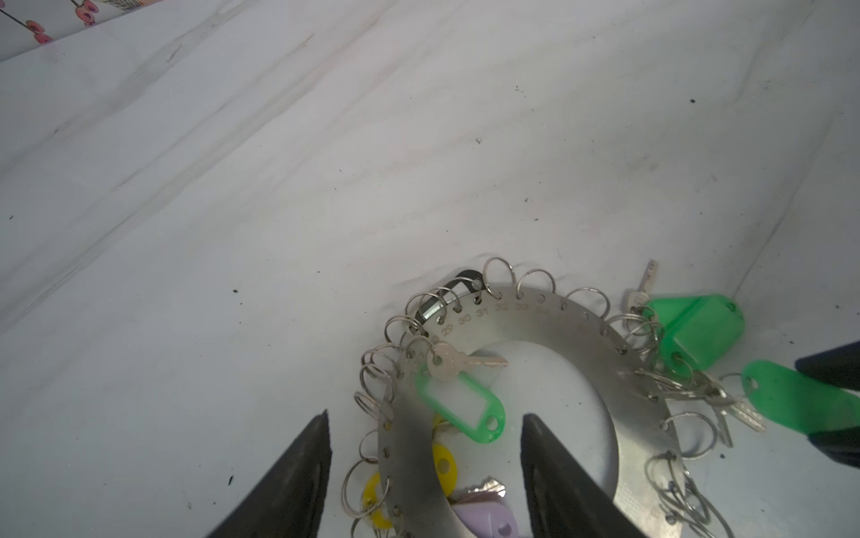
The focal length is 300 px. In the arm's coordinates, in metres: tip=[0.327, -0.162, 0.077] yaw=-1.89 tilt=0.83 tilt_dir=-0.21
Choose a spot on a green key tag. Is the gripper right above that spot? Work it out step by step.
Green key tag: at (461, 400)
Where the gripper would land: (438, 414)
Offset right in the picture ≈ 0.012 m
Offset up in the picture ≈ 0.006 m
Picture right, in the arm's axes = (cos(yaw), sin(yaw)) = (cos(-1.89), sin(-1.89)) = (-0.314, -0.949)
Picture up, in the arm's axes = (-sin(yaw), cos(yaw)) = (0.949, -0.314)
Move = offset right × picture right + offset up × picture up = 0.012 × (-0.314, -0.949) + 0.006 × (0.949, -0.314) = (0.002, -0.013) m
Goal = tip + move = (0.327, -0.162) + (0.002, -0.013) = (0.329, -0.175) m
Length of the move = √(0.002² + (-0.013)²) = 0.013 m
Lined up (within 0.02 m)? 0.013 < 0.02, so yes
